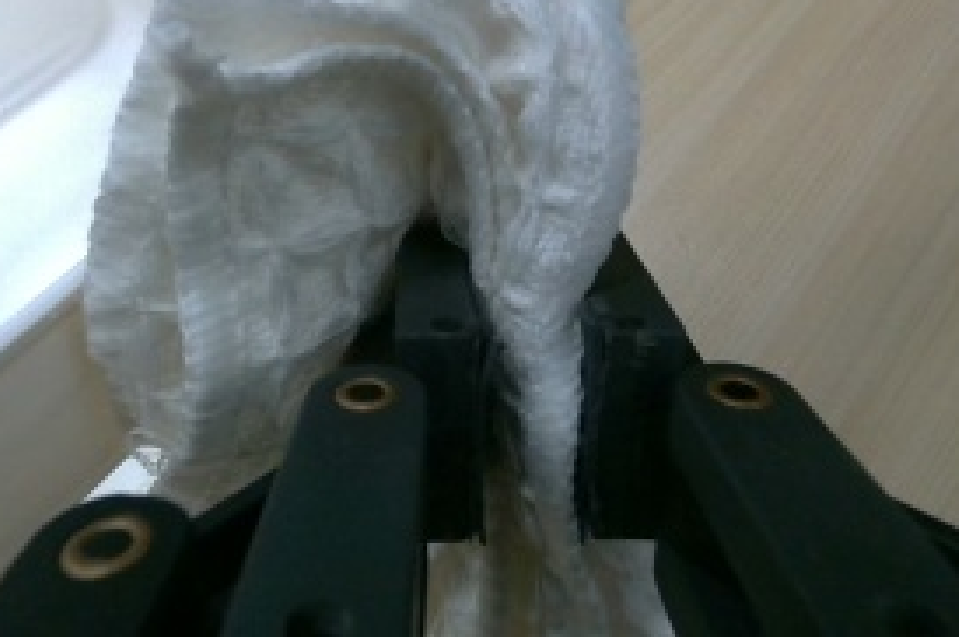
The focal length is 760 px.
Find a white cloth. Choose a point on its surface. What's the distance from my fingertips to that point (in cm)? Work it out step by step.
Where the fingertips would meet: at (509, 268), depth ≈ 11.4 cm
White cloth: at (355, 103), depth ≈ 8.8 cm
Ahead = object depth - fingertip depth = 8.8 - 11.4 = -2.6 cm
Right of the fingertips ≈ -2.0 cm
Down from the fingertips ≈ -2.1 cm
Straight-line distance = √(ahead² + right² + down²) = √((-2.6)² + (-2.0)² + (-2.1)²) = 3.9 cm
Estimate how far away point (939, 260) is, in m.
0.228
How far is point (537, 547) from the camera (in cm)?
8.7
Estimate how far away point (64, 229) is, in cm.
26.4
